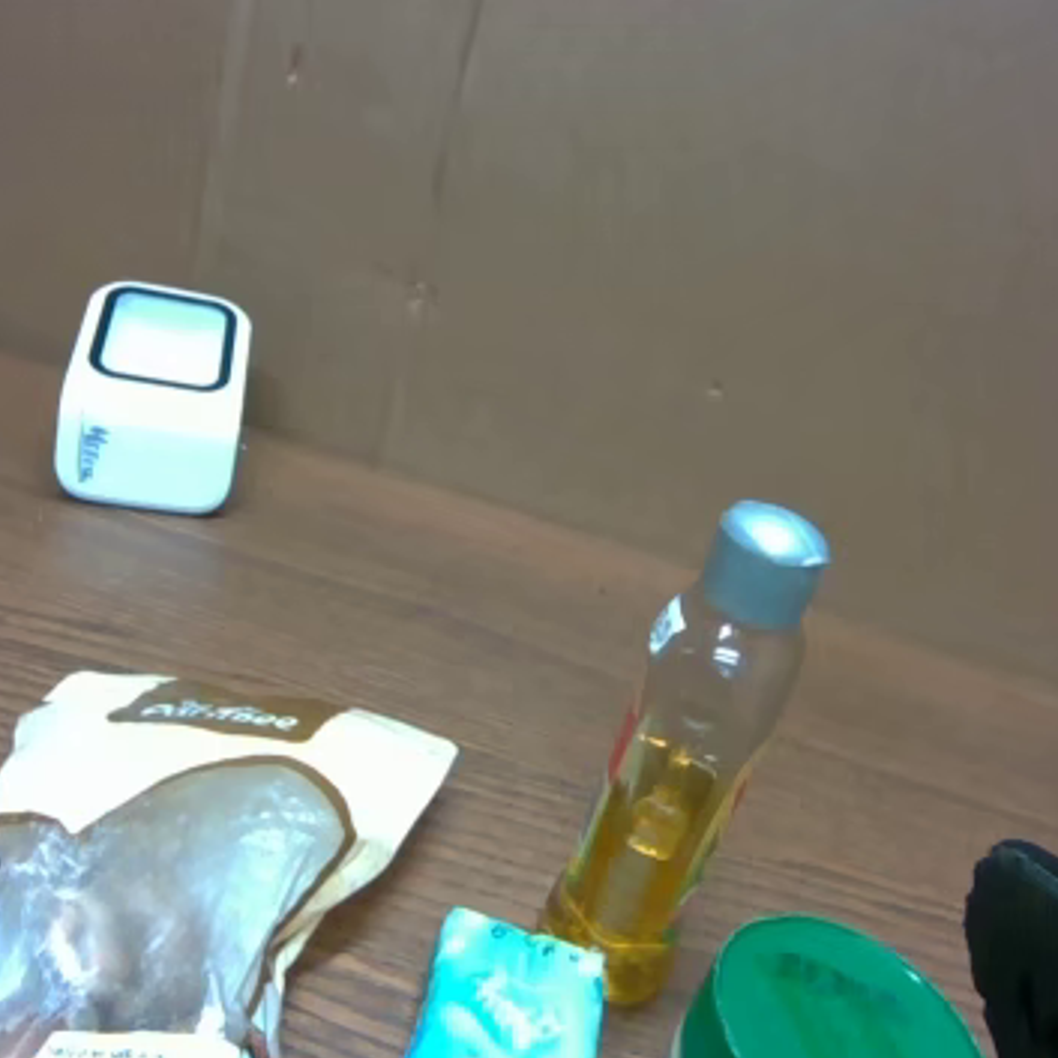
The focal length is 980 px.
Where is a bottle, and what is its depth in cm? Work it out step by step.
Location: (723, 648)
Endpoints: (625, 724), (743, 774)
Size in pixels = sqrt((743 - 625)^2 + (774 - 724)^2) = 128 px
True size: about 3.6 cm
Depth = focal length * true size / size in pixels = 980 * 3.6 / 128 = 27.6 cm
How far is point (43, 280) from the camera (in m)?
0.660
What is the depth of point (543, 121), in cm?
55.3
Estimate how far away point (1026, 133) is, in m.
0.506
